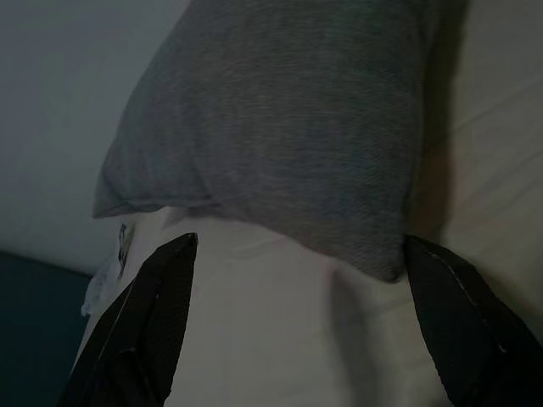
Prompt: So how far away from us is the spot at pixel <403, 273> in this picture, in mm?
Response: 113 millimeters

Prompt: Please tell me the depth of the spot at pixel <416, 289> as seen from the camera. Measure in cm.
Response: 9.7 centimeters

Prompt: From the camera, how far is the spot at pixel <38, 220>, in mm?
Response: 849 millimeters

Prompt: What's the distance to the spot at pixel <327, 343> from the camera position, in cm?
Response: 14.8 centimeters

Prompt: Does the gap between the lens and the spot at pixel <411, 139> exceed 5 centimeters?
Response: yes

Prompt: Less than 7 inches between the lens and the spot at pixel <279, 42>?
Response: yes

